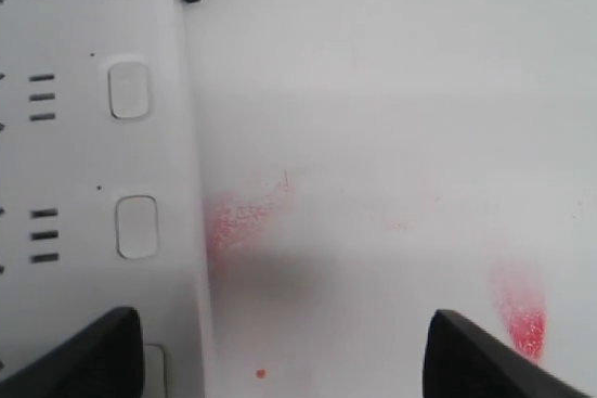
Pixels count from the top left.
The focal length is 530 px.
Quick one: fingertip distance to the strip seen at (x=0, y=212)?
[A] 2 inches
[B] 4 inches
[C] 1 inch
-> [B]
